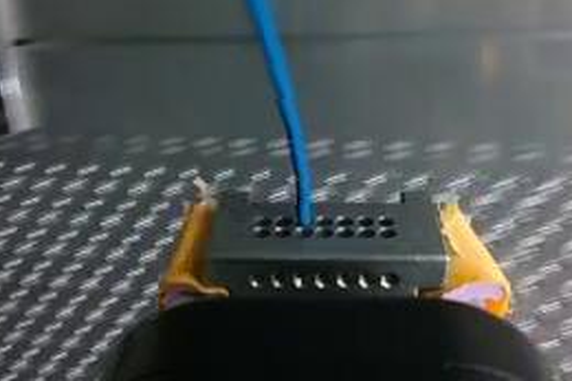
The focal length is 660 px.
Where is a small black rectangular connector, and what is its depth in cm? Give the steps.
Pixel: (370, 254)
Endpoints: (210, 243), (443, 246)
Size in the image = sqrt((443 - 210)^2 + (246 - 243)^2) = 233 px
Actual size ≈ 3.9 cm
Depth = focal length * actual size / size in the image = 660 * 3.9 / 233 = 11.0 cm
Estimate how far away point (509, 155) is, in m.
0.304
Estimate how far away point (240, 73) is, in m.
0.327
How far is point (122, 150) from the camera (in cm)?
35.5
